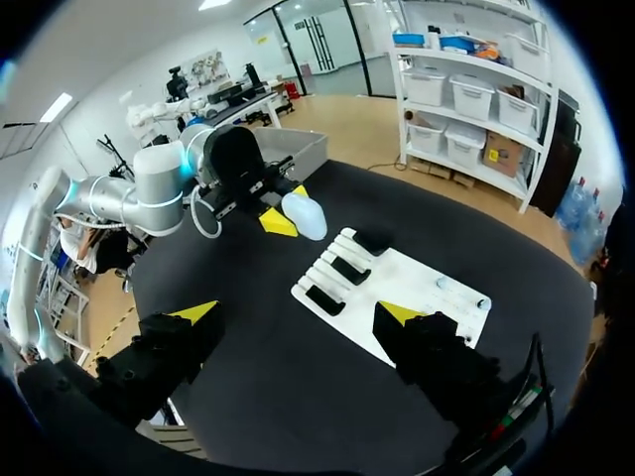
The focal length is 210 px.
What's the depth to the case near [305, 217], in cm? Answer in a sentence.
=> Along the camera's viewing axis, the case near [305, 217] is 20 centimeters out.
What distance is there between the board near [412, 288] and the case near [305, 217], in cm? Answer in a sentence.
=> The 3D distance between the board near [412, 288] and the case near [305, 217] comes to 20 centimeters.
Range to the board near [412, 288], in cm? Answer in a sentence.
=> The distance between the camera and the board near [412, 288] comes out to 28 centimeters.
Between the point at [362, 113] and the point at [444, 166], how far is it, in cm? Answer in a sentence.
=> Going straight from the point at [444, 166] to the point at [362, 113] covers 162 centimeters.
